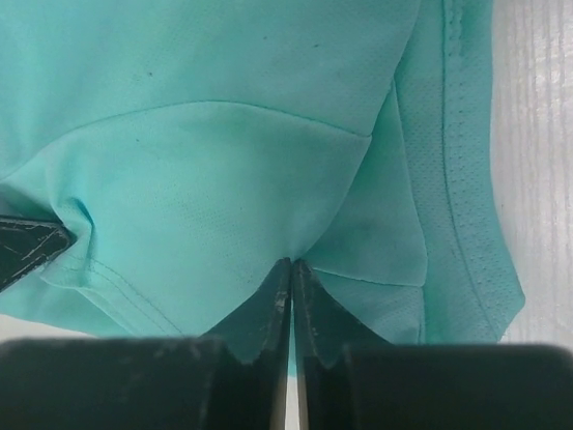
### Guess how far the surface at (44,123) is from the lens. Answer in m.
0.177 meters

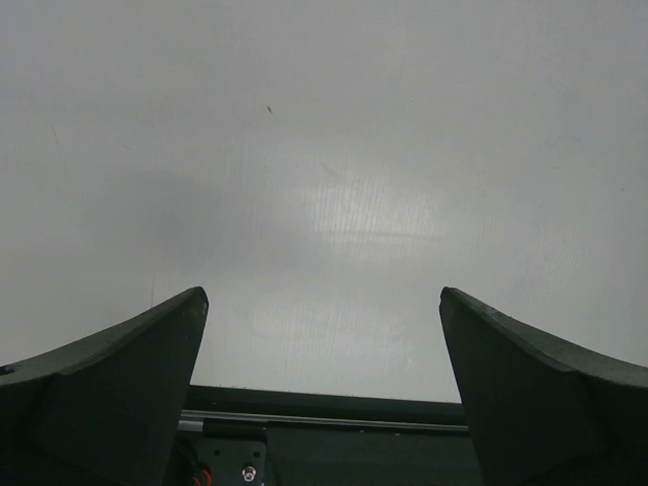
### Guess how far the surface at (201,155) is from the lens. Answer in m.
0.354 meters

